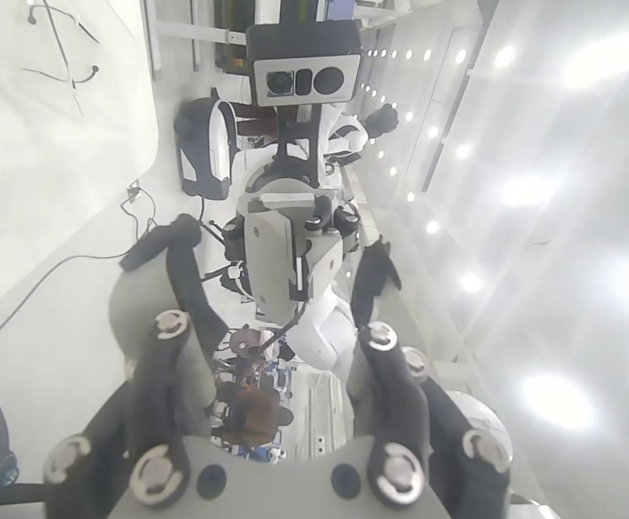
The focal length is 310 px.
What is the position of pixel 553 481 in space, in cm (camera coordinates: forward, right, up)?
(479.4, 337.9, -317.2)

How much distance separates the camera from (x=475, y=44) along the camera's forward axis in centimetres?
636.7

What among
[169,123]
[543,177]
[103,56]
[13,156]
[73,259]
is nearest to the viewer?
[13,156]

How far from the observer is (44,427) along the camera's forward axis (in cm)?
116.6

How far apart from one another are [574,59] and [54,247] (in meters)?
7.037

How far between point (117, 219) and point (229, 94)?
7.614ft

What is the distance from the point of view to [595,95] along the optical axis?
487.9 centimetres

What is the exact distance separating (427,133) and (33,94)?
311.49 inches

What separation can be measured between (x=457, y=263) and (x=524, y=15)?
173.99 inches

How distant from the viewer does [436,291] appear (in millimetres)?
6965

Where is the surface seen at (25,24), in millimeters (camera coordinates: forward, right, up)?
(219, -221, 180)

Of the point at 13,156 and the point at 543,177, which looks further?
the point at 543,177

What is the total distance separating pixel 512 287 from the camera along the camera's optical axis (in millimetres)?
5643

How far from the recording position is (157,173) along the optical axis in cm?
187.7

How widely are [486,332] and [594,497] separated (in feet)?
7.906

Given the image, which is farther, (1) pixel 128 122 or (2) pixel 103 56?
(1) pixel 128 122

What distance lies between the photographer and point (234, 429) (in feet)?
12.543

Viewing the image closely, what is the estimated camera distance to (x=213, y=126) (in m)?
2.049

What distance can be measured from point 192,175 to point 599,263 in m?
5.368

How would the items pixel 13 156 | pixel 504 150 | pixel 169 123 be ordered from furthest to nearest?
pixel 504 150, pixel 169 123, pixel 13 156

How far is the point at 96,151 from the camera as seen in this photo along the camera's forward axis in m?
0.320

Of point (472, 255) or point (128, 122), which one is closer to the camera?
point (128, 122)

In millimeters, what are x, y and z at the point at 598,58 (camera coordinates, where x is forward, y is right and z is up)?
(4867, 4032, 2886)
